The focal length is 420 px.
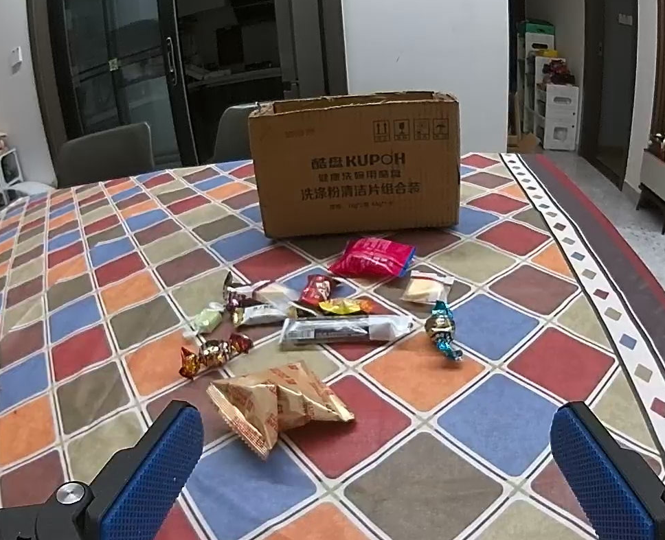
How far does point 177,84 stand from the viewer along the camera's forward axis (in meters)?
1.607

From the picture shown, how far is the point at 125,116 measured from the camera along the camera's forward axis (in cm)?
174.1

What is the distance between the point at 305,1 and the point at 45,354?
61.99 inches

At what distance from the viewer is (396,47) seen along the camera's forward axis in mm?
1333

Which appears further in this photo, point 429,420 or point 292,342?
point 292,342

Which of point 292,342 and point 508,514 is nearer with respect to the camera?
point 508,514

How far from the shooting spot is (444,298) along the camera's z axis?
0.356 metres

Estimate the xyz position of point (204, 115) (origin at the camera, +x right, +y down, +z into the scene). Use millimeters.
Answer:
(-1165, -1368, 3489)

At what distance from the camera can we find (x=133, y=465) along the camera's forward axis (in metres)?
0.078

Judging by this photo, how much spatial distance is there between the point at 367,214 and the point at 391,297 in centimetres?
13.1

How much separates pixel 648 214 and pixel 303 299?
254.0cm

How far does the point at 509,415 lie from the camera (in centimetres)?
24.6

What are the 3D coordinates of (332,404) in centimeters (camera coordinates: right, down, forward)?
(-0.1, 8.7, 26.6)

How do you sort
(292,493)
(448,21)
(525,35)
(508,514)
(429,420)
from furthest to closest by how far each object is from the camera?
(525,35) > (448,21) > (429,420) > (292,493) > (508,514)

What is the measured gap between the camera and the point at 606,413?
0.749ft

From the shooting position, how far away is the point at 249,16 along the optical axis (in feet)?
10.509

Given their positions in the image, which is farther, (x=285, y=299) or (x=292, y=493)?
(x=285, y=299)

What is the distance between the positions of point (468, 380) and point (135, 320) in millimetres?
319

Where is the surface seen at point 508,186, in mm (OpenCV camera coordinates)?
(266, -130, 599)

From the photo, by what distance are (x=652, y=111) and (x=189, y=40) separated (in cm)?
371.3

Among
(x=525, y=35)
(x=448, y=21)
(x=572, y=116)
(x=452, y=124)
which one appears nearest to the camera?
(x=452, y=124)

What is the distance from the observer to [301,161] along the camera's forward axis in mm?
449

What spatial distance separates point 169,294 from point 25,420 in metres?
0.204
